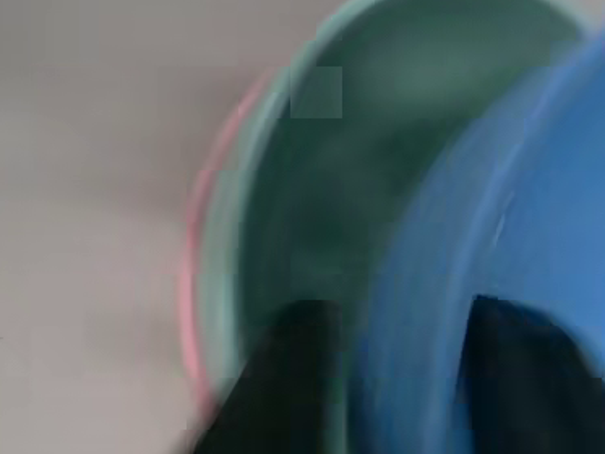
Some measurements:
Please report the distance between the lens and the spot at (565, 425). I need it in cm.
Approx. 6.3cm
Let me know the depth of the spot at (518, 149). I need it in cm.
Approx. 7.6cm
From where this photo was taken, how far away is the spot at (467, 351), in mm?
Approx. 76mm
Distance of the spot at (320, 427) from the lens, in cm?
Approx. 6.5cm
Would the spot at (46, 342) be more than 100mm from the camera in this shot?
Yes
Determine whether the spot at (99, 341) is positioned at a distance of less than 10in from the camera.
Yes
